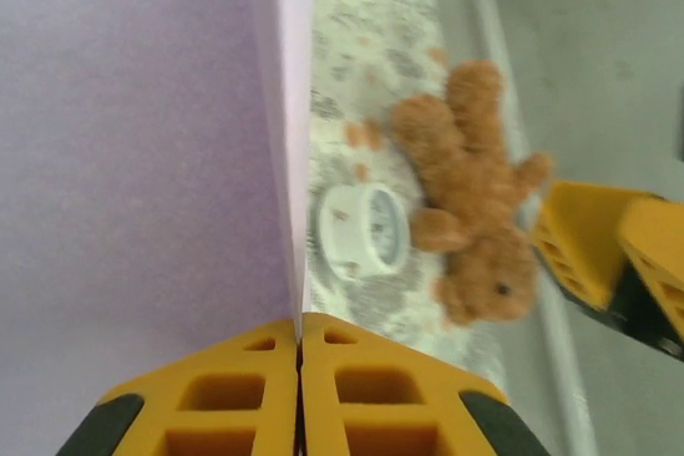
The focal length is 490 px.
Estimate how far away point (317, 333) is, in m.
0.082
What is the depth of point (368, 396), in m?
0.073
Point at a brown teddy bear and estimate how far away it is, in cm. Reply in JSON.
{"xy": [451, 138], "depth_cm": 52.8}
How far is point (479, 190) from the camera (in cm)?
56.1
